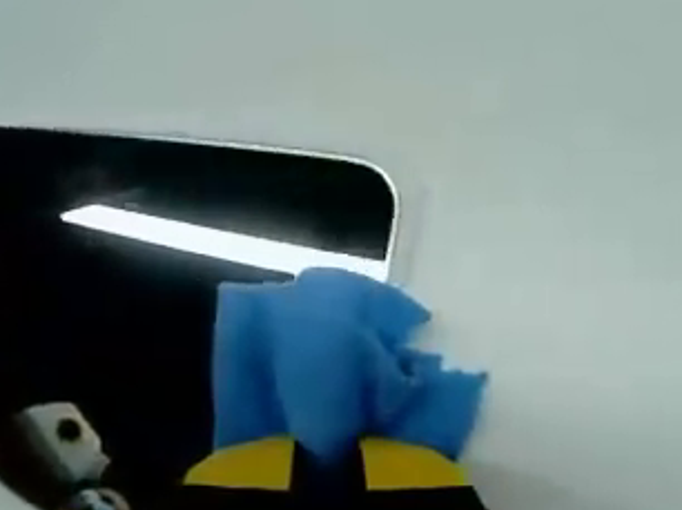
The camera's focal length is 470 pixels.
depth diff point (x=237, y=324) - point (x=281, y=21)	-5.0 cm.
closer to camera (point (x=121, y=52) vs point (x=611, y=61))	Point (x=611, y=61).
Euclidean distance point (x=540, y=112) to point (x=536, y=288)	6.1 cm.
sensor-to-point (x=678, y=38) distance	14.4 cm.
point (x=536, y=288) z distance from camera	13.7 cm.
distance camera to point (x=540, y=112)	14.9 cm.
